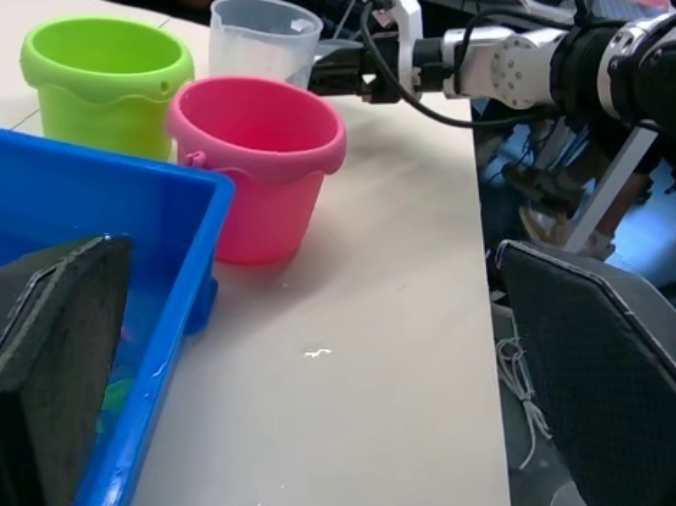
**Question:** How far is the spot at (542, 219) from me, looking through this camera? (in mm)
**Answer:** 1636 mm.

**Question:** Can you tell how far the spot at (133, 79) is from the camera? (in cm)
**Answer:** 33.5 cm.

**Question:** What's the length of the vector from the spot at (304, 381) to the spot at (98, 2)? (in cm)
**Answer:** 59.1 cm.

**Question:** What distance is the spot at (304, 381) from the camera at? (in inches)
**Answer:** 11.9 in.

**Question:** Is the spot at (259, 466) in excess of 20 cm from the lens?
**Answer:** Yes.

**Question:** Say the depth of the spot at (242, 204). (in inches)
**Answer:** 12.6 in.

